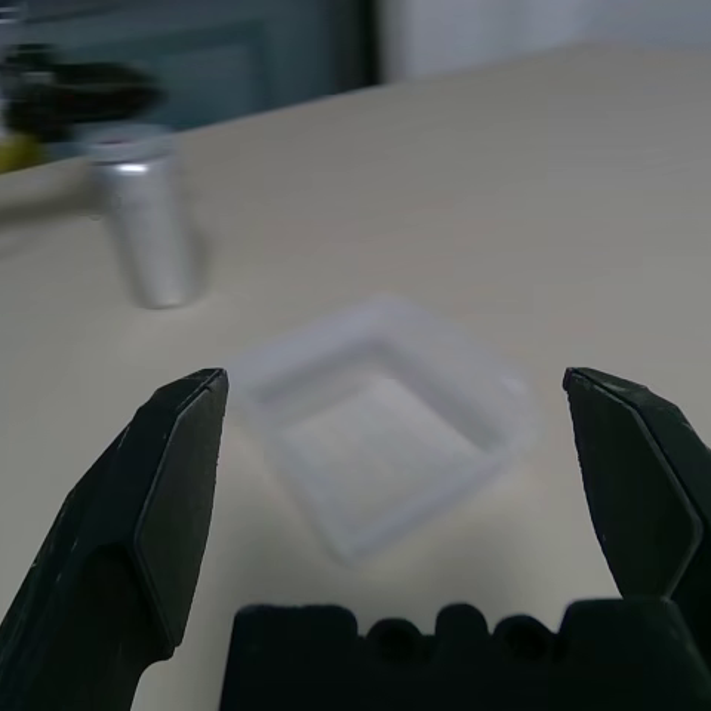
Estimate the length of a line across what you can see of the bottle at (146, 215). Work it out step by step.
Actual size ≈ 12.5 cm
Edges: (122, 125), (171, 307)
Size in pixels = √((171 − 122)² + (307 − 125)²) = 188 px
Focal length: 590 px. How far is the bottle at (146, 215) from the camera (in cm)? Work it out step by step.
Distance from the camera = focal length × actual size ÷ size in pixels = 590 × 12.5 ÷ 188 = 39.2 cm
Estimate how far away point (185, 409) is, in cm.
10.1
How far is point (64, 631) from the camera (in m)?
0.065
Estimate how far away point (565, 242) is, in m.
0.439
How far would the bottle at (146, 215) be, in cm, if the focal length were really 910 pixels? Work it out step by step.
Distance from the camera = focal length × actual size ÷ size in pixels = 910 × 12.5 ÷ 188 = 60.5 cm
